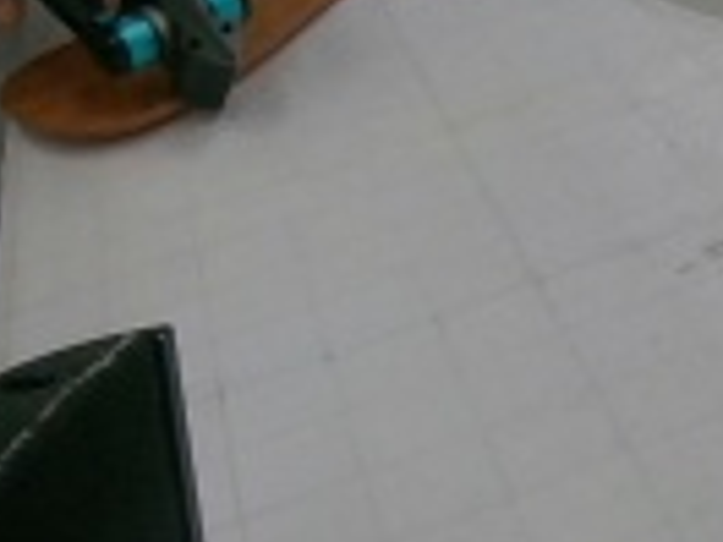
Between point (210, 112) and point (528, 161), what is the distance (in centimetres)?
11.3

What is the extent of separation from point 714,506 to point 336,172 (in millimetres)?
159

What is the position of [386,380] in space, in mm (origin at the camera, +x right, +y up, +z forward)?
(6, -23, 249)

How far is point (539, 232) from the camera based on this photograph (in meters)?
0.277

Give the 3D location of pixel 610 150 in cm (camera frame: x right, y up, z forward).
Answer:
(6.3, 3.0, 29.6)

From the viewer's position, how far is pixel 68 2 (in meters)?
0.349

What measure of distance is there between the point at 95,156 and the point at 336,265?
11.1cm

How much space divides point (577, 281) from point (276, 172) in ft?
0.348

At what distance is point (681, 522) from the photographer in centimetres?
19.5

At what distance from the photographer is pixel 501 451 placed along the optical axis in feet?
0.729

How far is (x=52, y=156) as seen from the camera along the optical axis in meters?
0.378

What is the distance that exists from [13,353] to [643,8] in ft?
0.657

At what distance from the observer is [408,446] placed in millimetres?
232

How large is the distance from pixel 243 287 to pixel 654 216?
0.321 feet

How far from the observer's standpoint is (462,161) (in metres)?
0.313

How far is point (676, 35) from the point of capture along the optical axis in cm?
33.7

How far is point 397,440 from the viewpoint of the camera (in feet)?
0.767

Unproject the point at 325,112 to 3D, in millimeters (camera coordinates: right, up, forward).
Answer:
(-8, 45, 356)
